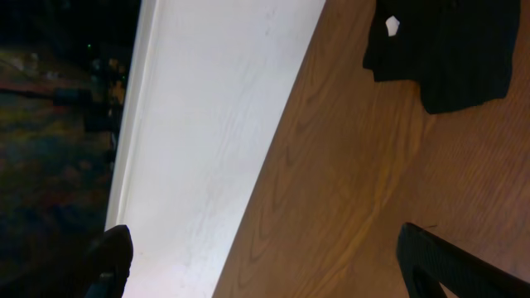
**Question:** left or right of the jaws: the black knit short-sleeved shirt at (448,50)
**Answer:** right

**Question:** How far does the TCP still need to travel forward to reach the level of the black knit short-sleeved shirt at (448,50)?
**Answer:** 34.2 centimeters

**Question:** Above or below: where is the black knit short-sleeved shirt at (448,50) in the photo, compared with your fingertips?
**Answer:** above

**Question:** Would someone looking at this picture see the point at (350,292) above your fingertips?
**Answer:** no

